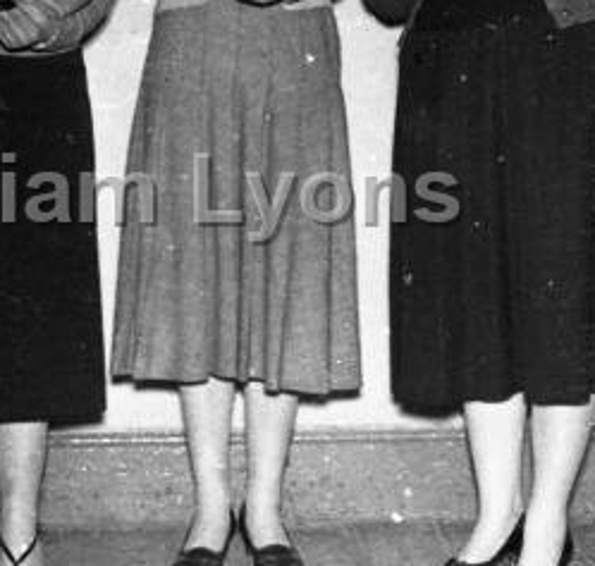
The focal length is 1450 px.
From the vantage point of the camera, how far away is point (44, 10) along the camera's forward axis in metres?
3.30

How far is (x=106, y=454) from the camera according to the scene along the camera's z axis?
423 centimetres

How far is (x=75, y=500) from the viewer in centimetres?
423

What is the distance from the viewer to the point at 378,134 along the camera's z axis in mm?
4330

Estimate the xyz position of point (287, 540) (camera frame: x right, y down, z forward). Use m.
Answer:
(-0.03, 0.66, 3.78)

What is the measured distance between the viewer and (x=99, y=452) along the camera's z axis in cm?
423

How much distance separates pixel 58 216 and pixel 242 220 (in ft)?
1.49

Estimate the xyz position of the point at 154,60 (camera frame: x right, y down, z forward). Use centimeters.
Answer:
(-36, -56, 362)

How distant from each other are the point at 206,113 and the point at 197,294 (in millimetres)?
449

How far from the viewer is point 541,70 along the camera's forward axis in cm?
347

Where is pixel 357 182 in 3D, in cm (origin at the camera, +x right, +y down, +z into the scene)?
(18, -30, 437)

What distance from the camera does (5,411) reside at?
3.50 meters

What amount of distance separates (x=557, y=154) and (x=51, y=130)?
1.22m

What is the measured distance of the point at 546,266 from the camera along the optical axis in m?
3.48

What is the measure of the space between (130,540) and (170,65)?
1.39 meters

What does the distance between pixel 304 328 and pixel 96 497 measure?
3.42 ft

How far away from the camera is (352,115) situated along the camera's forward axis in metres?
4.32

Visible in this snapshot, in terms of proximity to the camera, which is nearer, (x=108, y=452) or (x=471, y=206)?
(x=471, y=206)

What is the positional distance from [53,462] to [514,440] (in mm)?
1369

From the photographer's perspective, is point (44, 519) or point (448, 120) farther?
point (44, 519)
